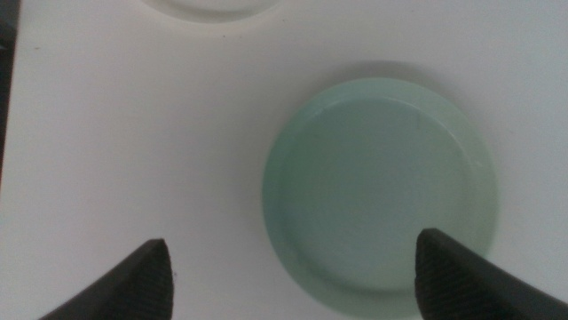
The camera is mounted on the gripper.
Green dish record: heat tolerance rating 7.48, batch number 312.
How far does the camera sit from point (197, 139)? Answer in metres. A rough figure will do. 0.33
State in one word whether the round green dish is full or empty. Empty
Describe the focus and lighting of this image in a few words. Soft, slightly blurry, dim lighting
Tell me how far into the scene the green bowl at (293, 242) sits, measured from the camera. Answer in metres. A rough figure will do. 0.32
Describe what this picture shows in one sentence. A round pale green dish sits on a white surface between two dark gripper fingers, with part of a white round dish at the top edge.
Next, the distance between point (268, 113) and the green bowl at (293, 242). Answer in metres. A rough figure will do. 0.11
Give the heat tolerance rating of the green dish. 7.48
